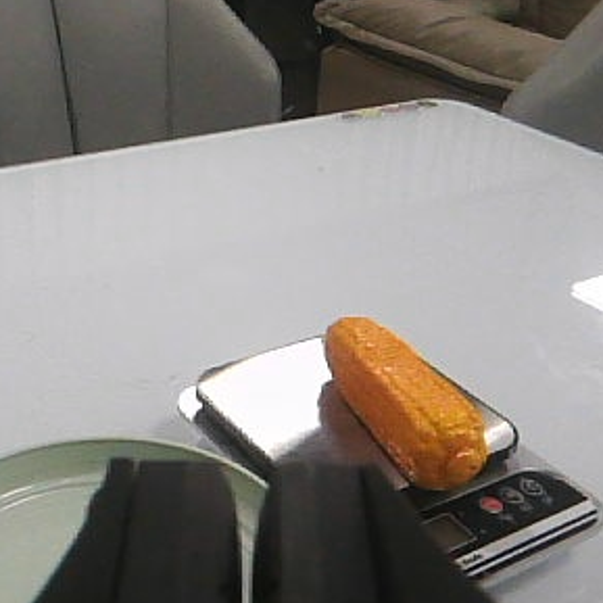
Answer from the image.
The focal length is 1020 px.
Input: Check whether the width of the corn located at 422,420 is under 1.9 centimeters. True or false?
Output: false
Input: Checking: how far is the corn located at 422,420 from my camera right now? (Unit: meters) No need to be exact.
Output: 0.49
